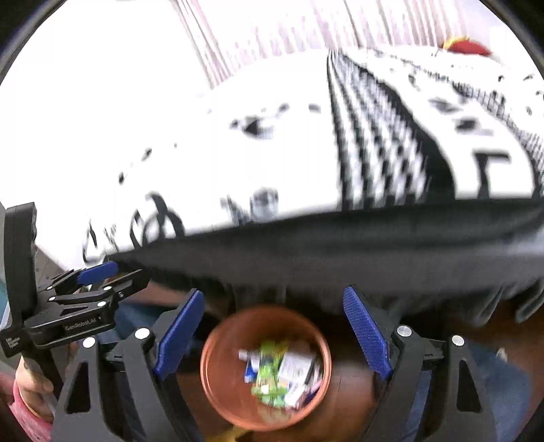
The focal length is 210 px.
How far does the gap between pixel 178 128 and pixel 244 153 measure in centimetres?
26.1

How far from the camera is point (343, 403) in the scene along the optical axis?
1.305ft

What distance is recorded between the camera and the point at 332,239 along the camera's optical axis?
0.172 m

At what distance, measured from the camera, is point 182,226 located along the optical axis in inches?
8.04

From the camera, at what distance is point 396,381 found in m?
0.045

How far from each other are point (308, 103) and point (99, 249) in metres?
0.432

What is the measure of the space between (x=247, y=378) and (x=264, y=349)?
0.307ft

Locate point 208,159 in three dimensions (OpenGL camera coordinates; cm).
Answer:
(-7.2, 8.5, -21.3)

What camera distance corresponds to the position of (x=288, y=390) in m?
0.365

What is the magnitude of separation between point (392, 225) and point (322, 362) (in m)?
0.380

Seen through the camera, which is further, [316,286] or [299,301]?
[299,301]

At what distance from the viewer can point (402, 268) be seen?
18.0 centimetres

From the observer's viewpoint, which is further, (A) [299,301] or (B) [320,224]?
(A) [299,301]

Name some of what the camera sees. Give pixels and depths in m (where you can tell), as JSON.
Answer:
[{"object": "pink sleeve", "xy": [33, 425]}, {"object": "green packet", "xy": [269, 374], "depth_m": 0.396}]

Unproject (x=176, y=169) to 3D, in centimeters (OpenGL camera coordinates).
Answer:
(-12.0, 8.2, -22.9)

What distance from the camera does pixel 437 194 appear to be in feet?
0.400

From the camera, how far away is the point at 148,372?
49 mm

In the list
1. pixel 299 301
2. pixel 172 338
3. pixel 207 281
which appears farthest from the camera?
pixel 207 281
